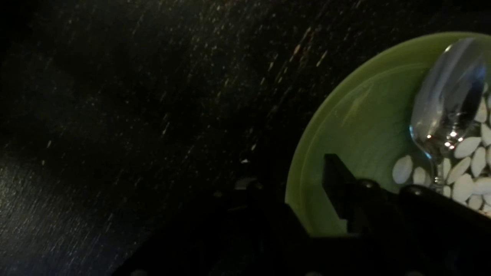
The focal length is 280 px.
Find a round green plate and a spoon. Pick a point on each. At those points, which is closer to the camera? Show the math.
Round green plate: pixel (357, 129), depth: about 17.8 cm
Spoon: pixel (447, 100), depth: about 15.7 cm
Comparison: 15.7 < 17.8
Closer to the camera: spoon
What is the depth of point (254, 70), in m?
0.16
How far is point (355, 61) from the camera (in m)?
0.17
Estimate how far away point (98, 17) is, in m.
0.15
